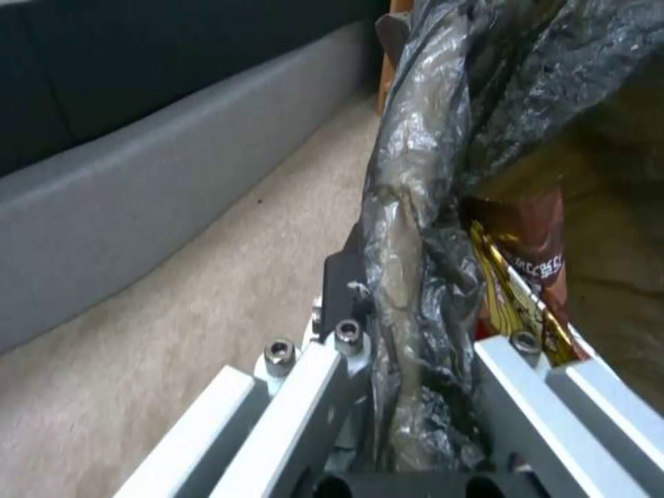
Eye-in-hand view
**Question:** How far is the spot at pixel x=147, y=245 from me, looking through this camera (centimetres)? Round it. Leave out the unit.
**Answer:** 45

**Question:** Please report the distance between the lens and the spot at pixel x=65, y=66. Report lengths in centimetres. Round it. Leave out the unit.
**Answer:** 35

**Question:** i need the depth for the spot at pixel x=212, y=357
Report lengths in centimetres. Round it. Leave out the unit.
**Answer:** 41

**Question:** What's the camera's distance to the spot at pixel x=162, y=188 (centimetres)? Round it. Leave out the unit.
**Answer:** 44

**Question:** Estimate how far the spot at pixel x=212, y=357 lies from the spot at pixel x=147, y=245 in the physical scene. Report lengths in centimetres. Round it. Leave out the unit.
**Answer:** 15

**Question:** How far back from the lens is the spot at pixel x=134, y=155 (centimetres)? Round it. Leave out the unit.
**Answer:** 39

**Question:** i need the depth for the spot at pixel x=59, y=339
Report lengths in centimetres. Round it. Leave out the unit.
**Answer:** 40

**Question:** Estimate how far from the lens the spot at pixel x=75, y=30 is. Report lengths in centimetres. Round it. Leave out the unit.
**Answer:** 34

